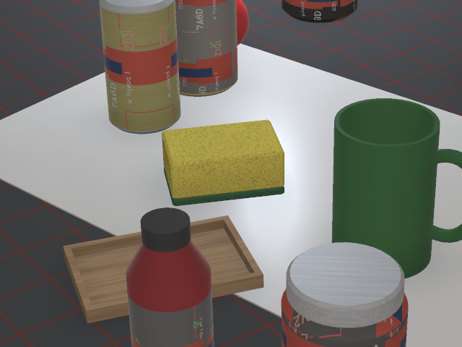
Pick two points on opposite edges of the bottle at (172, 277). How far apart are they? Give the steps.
Physical size ≈ 5.1 cm
Opposite edges: (126, 279), (210, 276)
Size in the image = √((210 − 126)² + (279 − 276)²) = 84 px
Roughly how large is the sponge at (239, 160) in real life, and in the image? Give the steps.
Physical size ≈ 10.0 cm
Opposite edges: (164, 168), (283, 156)
Size in the image = √((283 − 164)² + (168 − 156)²) = 120 px
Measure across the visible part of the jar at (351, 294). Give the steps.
Physical size ≈ 6.8 cm
Opposite edges: (283, 294), (404, 294)
Size in the image = 404 − 283 = 121 px
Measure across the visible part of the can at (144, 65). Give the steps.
Physical size ≈ 6.5 cm
Opposite edges: (104, 67), (178, 64)
Size in the image = √((178 − 104)² + (67 − 64)²) = 74 px
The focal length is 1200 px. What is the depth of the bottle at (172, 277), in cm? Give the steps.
Depth = focal length × physical size / size in the image = 1200 × 5.1 / 84 = 72.9 cm
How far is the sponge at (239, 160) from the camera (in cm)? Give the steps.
Depth = focal length × physical size / size in the image = 1200 × 10.0 / 120 = 100.0 cm
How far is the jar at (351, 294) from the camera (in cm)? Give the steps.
Depth = focal length × physical size / size in the image = 1200 × 6.8 / 121 = 67.4 cm
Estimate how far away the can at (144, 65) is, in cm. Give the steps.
Depth = focal length × physical size / size in the image = 1200 × 6.5 / 74 = 105.4 cm
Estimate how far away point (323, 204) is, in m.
0.97
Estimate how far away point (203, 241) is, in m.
0.92
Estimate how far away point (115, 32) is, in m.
1.04
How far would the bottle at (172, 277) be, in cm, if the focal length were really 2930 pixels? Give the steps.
Depth = focal length × physical size / size in the image = 2930 × 5.1 / 84 = 177.9 cm
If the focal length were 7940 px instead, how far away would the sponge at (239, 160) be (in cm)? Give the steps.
Depth = focal length × physical size / size in the image = 7940 × 10.0 / 120 = 661.7 cm
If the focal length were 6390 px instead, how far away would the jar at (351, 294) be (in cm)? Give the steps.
Depth = focal length × physical size / size in the image = 6390 × 6.8 / 121 = 359.1 cm
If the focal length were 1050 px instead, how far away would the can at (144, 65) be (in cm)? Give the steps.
Depth = focal length × physical size / size in the image = 1050 × 6.5 / 74 = 92.2 cm
